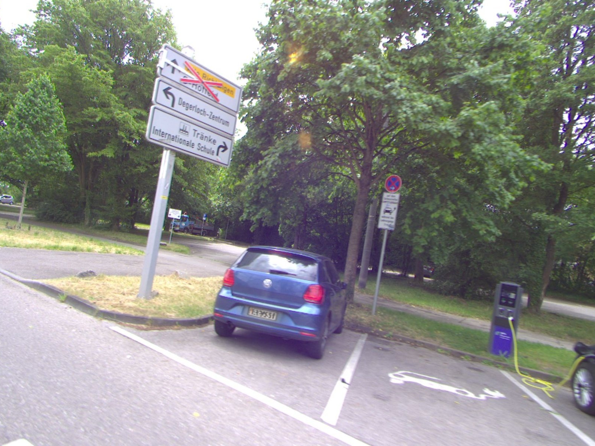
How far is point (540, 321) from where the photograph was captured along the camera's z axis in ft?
41.8

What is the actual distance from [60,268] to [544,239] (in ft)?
51.3

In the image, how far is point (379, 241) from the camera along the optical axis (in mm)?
22968

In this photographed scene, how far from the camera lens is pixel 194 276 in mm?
11141

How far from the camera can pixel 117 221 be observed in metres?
25.8

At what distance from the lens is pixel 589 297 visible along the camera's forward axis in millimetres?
29142

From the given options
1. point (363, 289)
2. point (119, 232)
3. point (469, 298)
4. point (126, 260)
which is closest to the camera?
point (126, 260)

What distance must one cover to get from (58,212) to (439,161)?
27.6 metres

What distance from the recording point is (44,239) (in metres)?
14.2

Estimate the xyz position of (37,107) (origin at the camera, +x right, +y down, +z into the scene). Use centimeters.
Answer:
(-1118, -478, 1582)

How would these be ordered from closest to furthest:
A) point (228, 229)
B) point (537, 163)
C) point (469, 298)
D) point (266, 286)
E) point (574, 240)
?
point (266, 286), point (537, 163), point (574, 240), point (469, 298), point (228, 229)

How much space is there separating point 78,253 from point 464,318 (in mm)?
13057

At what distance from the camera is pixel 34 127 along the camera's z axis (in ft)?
51.7

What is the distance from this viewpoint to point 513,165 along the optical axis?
8.25 metres

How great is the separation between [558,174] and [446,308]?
5508 mm

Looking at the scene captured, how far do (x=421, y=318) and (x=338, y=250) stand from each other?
11.7 metres

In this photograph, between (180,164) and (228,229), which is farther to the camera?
(228,229)

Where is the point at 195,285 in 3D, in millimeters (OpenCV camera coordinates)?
(-2475, 1470, 8873)

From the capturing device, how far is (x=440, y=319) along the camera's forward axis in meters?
10.8

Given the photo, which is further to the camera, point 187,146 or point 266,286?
point 187,146

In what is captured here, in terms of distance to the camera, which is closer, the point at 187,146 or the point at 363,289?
the point at 187,146

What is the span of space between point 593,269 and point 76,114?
3690 cm

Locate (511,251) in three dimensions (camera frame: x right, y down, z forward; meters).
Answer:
(8.08, 1.06, 13.90)
